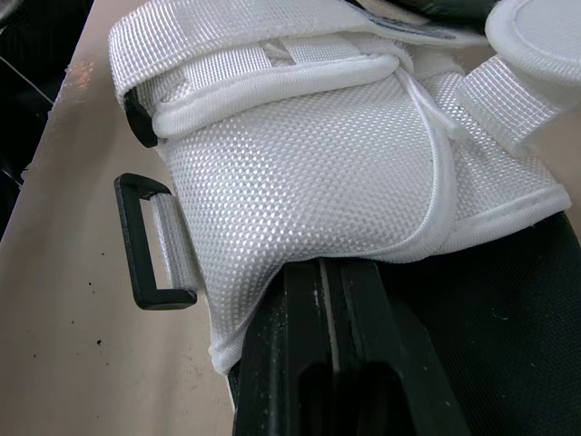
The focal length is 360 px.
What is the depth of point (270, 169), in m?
0.072
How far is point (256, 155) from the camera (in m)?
0.075
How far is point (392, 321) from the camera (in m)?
0.062
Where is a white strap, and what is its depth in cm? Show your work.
Position in the image: (511, 104)
Edge pixels: (486, 61), (546, 123)
Apparent size = √((546 - 486)² + (123 - 61)²) = 86 px
Physical size ≈ 2.1 cm
Depth = focal length · physical size / apparent size = 360 · 2.1 / 86 = 8.8 cm
